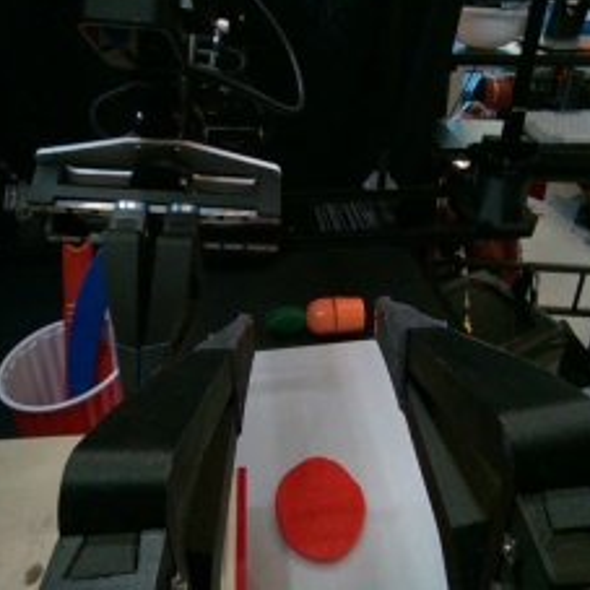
(1) How wide must the gripper open to fit around the dough @ (318, 505), in centimeters?
Solution: around 7.6 cm
(2) What's farther from the viewpoint: the board @ (365, 432) or the dough @ (318, 505)?
Solution: the board
